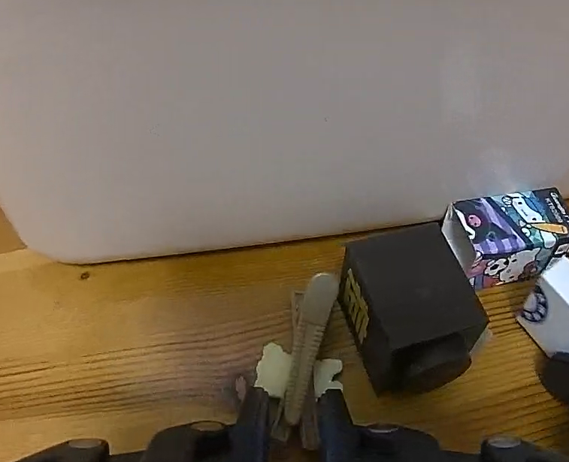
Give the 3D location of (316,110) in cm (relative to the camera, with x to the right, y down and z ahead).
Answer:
(0.8, -3.3, 15.1)

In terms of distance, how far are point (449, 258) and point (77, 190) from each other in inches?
4.65

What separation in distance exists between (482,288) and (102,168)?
141mm

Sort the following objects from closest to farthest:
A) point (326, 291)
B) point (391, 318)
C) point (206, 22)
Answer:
point (206, 22)
point (391, 318)
point (326, 291)

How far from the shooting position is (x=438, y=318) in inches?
6.26

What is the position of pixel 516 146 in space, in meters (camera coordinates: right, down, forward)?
(0.080, -0.030, 0.182)

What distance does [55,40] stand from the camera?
119 mm

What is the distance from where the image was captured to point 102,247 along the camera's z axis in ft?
0.630

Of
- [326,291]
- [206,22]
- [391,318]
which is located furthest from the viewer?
[326,291]

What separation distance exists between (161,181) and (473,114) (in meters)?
0.097

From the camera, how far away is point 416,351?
0.159 metres

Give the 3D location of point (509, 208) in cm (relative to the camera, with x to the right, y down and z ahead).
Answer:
(8.4, -0.9, 19.8)

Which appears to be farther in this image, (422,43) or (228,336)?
(228,336)

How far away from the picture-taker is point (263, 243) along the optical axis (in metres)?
0.207

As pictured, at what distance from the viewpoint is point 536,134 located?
17.7 centimetres

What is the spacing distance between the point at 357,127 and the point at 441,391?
0.091 m

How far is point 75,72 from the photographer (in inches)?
5.03

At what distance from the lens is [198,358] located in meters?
0.184

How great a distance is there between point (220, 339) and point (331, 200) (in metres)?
0.060

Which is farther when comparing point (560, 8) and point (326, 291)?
point (326, 291)

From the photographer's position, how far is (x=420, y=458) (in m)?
0.089

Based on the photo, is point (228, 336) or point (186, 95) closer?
point (186, 95)

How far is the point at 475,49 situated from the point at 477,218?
0.235 ft
